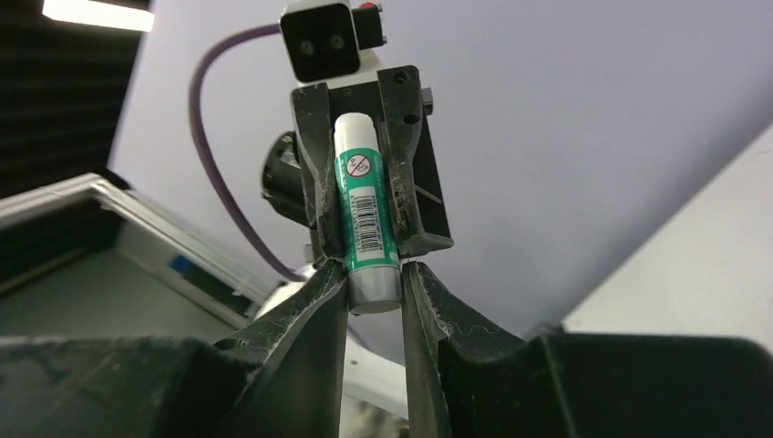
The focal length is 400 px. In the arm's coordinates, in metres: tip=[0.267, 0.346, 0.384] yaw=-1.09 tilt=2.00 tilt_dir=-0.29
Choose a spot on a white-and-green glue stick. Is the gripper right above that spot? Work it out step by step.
White-and-green glue stick: pixel (363, 196)
Spot straight below the gripper: below the image
Gap right in the image ≈ 0.020 m
Gap up in the image ≈ -0.007 m (measured in the arm's xy plane; from this camera angle, the point appears above the landing spot)
Image right, in the arm's axes = (cos(yaw), sin(yaw)) = (cos(-1.09), sin(-1.09)) = (0.462, -0.887)
Image up, in the arm's axes = (-sin(yaw), cos(yaw)) = (0.887, 0.462)
Move = gap right * image right + gap up * image up = 0.020 * (0.462, -0.887) + (-0.007) * (0.887, 0.462) = (0.003, -0.021) m
Target = tip + move = (0.267, 0.346) + (0.003, -0.021) = (0.270, 0.325) m
Distance to move = sqrt(0.003^2 + (-0.021)^2) = 0.021 m
Lined up (within 0.02 m)? 0.021 >= 0.02, so no
